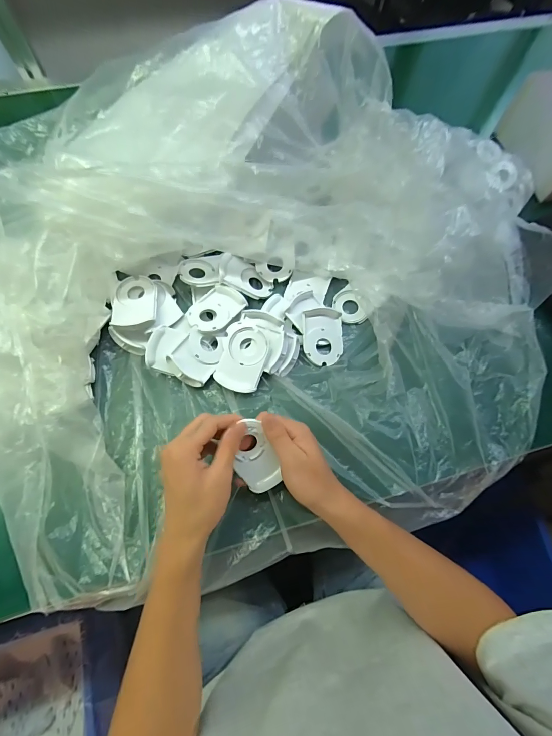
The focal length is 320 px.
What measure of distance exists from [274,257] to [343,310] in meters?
0.13

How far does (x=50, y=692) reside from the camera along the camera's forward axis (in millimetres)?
869

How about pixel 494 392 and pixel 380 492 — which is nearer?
pixel 380 492

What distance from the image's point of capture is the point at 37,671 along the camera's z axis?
3.039 feet

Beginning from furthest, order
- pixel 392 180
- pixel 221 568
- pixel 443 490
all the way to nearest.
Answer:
pixel 392 180 → pixel 443 490 → pixel 221 568

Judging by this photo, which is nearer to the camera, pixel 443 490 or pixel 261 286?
pixel 443 490

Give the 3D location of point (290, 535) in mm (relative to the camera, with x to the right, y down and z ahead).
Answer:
(17, 193, 372)

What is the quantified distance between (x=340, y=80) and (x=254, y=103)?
0.369 feet

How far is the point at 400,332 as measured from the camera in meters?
0.45

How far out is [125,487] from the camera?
37.9 centimetres

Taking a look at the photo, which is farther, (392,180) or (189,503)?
(392,180)

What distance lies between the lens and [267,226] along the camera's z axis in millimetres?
462

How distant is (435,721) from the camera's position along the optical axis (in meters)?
0.25

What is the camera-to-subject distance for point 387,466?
0.39 m

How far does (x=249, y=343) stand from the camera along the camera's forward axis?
16.92 inches

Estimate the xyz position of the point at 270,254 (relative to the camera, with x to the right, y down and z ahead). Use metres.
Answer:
(-0.008, -0.168, 0.479)

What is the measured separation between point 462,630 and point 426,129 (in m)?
0.61

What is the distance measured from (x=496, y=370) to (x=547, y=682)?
0.32 metres

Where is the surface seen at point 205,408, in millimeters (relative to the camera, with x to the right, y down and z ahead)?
(-91, 52, 417)

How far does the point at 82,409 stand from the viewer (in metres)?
0.38

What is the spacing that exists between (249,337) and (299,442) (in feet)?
0.53

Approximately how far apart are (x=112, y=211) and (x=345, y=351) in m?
0.33

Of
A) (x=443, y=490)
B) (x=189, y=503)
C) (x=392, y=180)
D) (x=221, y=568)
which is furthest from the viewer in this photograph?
(x=392, y=180)
